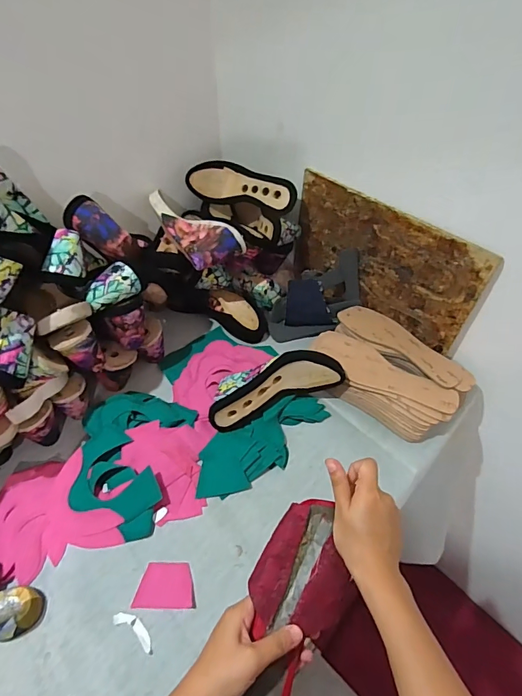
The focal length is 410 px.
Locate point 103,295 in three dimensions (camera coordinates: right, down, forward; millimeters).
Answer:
(-242, -81, 635)

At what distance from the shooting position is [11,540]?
0.58 meters

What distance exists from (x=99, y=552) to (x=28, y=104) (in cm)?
64.9

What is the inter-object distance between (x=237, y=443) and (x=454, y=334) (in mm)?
416

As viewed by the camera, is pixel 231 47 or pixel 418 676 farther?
pixel 231 47

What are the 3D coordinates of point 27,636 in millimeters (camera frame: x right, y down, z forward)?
(-287, 354, 508)

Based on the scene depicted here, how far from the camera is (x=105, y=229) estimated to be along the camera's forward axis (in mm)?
669

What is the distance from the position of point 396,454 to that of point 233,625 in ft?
1.30

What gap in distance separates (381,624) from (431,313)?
51.6 cm

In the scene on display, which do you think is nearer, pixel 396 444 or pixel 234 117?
pixel 396 444

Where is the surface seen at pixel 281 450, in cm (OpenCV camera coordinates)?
(3.3, 16.4, 66.4)

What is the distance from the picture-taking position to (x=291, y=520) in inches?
16.38

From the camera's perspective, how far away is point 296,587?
393mm

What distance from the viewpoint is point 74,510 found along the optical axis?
603mm

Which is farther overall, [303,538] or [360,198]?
[360,198]

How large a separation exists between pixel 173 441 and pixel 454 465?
56.1cm

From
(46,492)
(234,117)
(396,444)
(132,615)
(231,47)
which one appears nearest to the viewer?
(132,615)

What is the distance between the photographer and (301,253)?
0.90 meters

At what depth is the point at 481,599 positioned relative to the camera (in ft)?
3.87

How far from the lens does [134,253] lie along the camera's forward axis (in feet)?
2.41

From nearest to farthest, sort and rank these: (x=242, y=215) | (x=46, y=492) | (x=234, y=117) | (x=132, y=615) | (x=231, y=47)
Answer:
(x=132, y=615)
(x=46, y=492)
(x=231, y=47)
(x=234, y=117)
(x=242, y=215)

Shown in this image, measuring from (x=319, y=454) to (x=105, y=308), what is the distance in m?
0.41

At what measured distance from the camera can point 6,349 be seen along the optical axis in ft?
1.76
